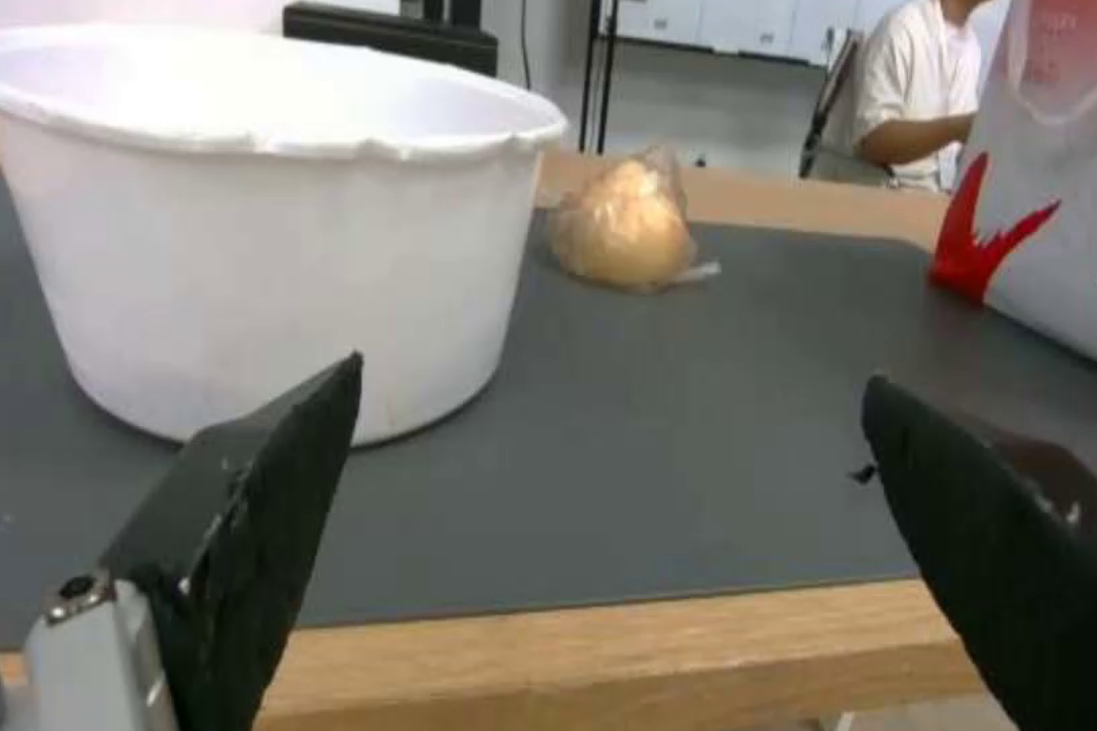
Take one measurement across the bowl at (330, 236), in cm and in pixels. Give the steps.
Actual size ≈ 18.8 cm
Edge pixels: (22, 230), (525, 241)
Apparent size = √((525 - 22)² + (241 - 230)²) = 503 px
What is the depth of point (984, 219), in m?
0.490
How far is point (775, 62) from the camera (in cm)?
293.4
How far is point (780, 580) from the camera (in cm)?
26.3
